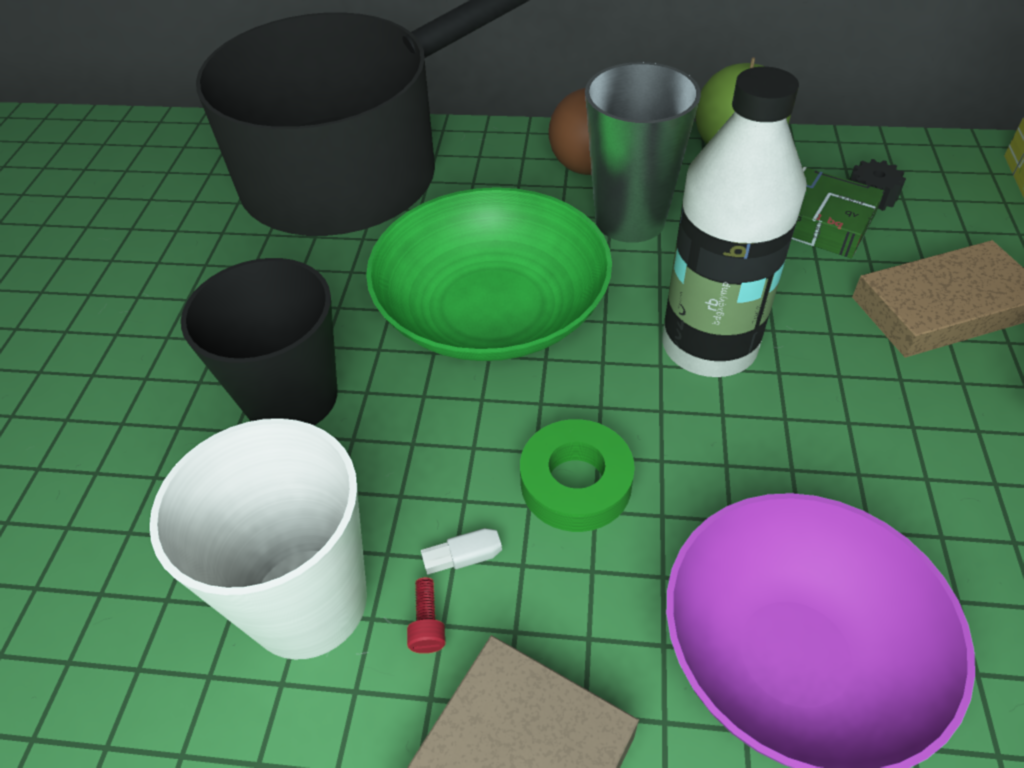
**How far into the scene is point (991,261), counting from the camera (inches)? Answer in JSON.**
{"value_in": 21.5}

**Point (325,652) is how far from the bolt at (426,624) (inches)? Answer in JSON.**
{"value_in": 2.2}

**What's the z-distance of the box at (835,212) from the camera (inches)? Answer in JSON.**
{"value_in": 22.9}

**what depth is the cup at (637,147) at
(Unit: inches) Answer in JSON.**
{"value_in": 20.9}

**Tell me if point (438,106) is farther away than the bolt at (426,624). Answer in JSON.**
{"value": true}

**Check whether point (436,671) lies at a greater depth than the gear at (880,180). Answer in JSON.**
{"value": false}

